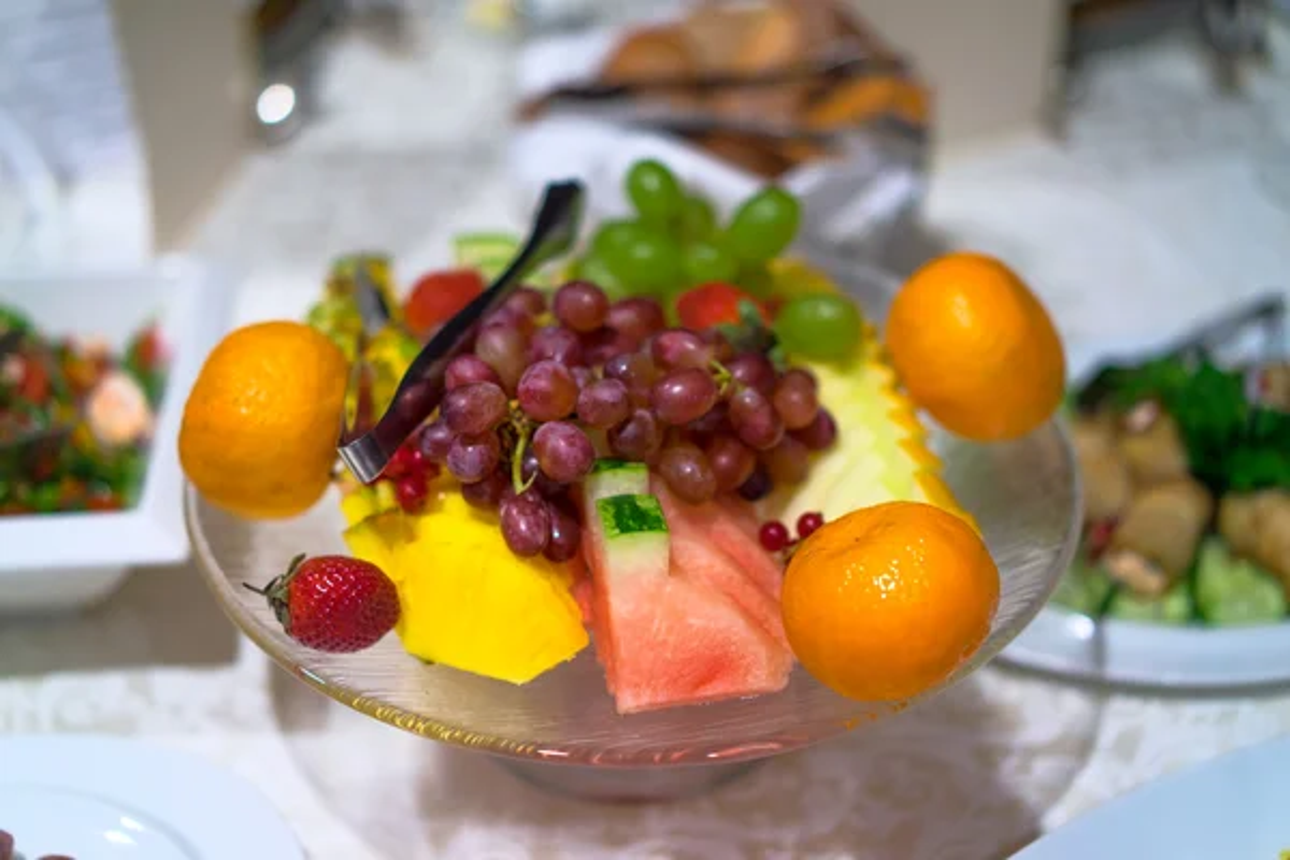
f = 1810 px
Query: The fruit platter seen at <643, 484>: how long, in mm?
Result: About 302 millimeters, I think.
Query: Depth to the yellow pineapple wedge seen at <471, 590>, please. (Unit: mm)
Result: Roughly 588 millimeters from the viewpoint.
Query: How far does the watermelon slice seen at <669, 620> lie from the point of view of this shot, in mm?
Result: Somewhere near 580 millimeters.
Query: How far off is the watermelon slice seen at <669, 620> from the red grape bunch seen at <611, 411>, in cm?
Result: My estimate is 7.3 centimeters.
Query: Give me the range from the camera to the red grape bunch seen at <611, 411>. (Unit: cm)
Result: I'd estimate 60.2 centimeters.
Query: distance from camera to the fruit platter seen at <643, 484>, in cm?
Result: Depth: 60.4 centimeters.
